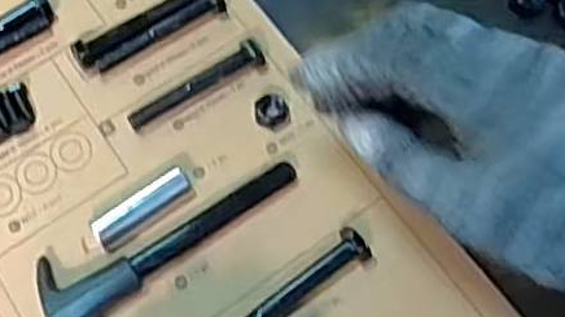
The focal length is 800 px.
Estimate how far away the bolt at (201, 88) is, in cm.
40.0
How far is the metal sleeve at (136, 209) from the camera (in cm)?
37.7
